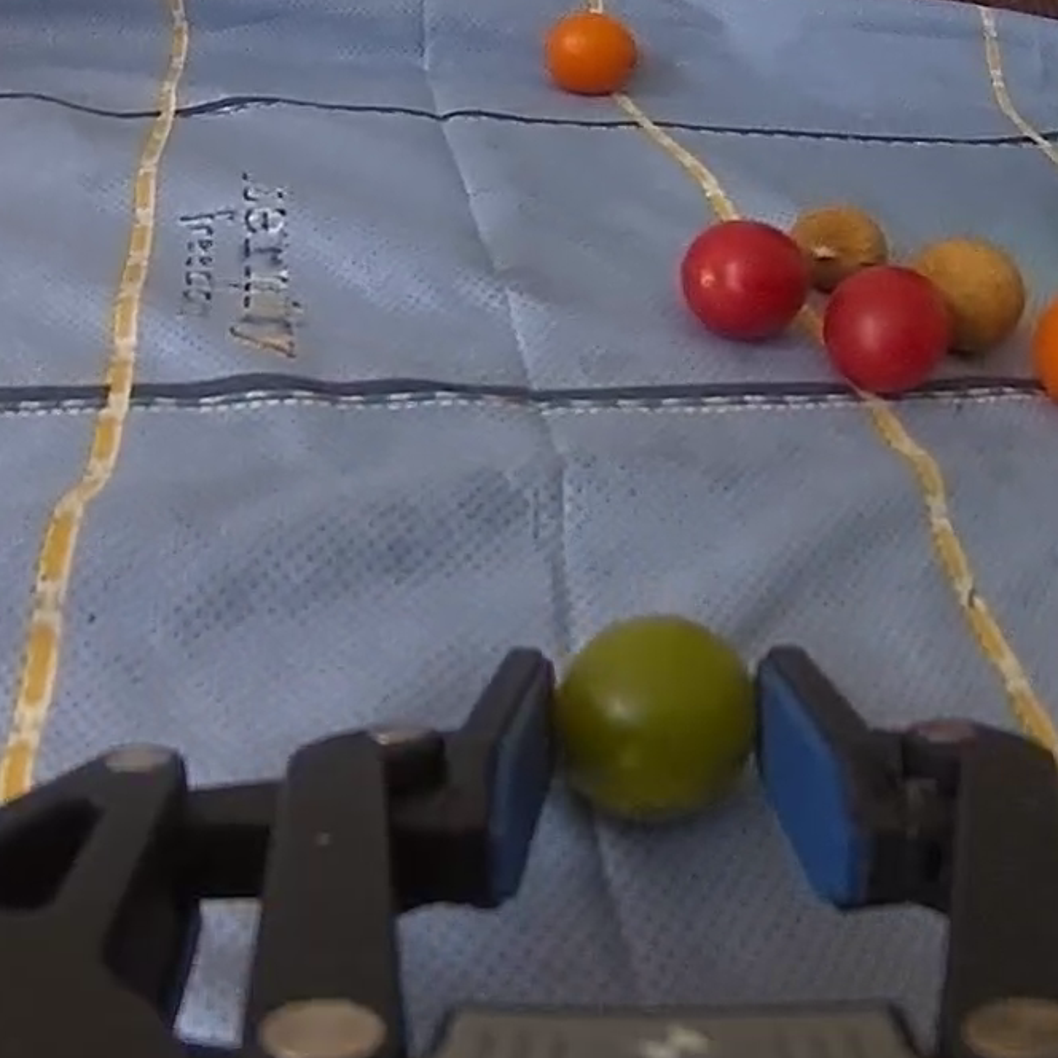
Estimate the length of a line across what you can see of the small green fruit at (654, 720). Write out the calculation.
Real span ~ 2.8 cm
Edge pixels: (654, 615), (654, 824)
Apparent span = 824 - 615 = 209 px
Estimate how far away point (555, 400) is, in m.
0.239
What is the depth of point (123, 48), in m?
0.376
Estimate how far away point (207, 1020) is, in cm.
11.7
